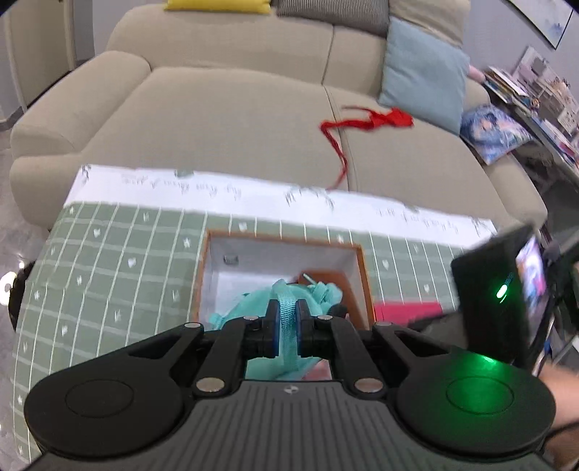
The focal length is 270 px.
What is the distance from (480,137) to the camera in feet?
3.02

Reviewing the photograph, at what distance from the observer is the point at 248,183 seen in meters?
0.56

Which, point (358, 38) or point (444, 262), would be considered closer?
point (444, 262)

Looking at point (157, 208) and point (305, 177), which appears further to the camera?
point (305, 177)

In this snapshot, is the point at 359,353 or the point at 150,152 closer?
the point at 359,353

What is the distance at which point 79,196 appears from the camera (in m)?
0.44

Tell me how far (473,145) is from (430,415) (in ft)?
4.28

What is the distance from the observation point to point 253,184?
55.7cm

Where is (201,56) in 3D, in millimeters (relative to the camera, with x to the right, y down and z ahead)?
(-357, -746, 856)

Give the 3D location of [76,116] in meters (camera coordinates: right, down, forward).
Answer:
(-0.615, -0.361, 0.526)

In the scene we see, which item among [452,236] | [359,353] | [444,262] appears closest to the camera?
[359,353]

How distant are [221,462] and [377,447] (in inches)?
1.16

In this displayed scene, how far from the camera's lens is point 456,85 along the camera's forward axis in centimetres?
88.0

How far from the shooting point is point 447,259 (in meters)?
0.56

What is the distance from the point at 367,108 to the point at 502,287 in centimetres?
90.5

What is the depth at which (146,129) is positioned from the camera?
60.2cm

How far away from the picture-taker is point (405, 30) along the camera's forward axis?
2.580 feet

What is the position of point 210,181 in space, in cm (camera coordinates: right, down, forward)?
(-16.6, -12.6, 53.6)

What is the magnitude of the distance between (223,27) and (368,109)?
0.66m

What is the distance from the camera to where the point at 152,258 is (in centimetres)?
41.2

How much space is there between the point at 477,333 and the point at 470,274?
0.03m

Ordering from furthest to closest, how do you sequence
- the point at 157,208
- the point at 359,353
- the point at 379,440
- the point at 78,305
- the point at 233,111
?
the point at 233,111 > the point at 157,208 > the point at 78,305 > the point at 359,353 > the point at 379,440

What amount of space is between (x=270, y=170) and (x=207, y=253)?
0.33m
